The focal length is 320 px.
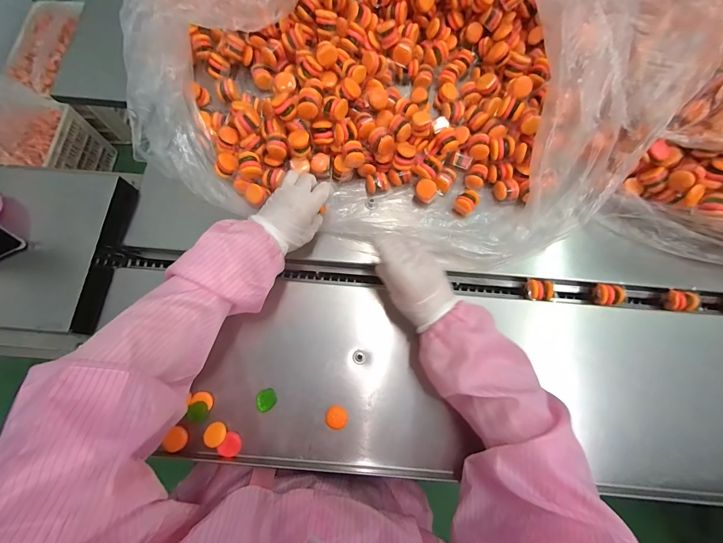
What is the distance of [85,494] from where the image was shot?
0.207m

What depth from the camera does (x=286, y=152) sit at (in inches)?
18.61

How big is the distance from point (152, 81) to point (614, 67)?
608 millimetres

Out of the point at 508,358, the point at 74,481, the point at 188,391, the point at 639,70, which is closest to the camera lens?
the point at 74,481

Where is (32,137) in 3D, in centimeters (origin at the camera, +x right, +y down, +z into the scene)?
(-113.9, -46.5, 111.5)

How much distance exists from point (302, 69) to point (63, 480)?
527mm

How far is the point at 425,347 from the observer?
0.361m

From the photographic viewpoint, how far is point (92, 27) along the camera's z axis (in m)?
0.578

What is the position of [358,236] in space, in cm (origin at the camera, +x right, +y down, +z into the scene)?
(-0.5, -5.2, 46.9)

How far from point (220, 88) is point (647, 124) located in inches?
24.66

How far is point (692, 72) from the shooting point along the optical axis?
1.368ft

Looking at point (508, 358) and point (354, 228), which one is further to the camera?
point (354, 228)

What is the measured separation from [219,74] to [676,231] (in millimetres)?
717

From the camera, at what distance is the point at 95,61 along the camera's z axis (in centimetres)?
59.6

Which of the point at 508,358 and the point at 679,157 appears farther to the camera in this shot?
the point at 679,157

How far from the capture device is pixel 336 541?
0.284m

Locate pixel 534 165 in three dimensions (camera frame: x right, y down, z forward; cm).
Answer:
(24.7, -15.2, 46.0)

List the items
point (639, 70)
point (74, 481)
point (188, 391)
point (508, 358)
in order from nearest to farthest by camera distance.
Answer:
1. point (74, 481)
2. point (508, 358)
3. point (188, 391)
4. point (639, 70)

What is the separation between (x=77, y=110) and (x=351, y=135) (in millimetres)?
1391

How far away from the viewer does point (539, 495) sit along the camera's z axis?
0.290 m

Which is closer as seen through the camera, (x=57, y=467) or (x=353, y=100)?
(x=57, y=467)

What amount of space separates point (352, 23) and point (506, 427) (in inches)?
22.34

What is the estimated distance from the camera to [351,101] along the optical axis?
47.2cm
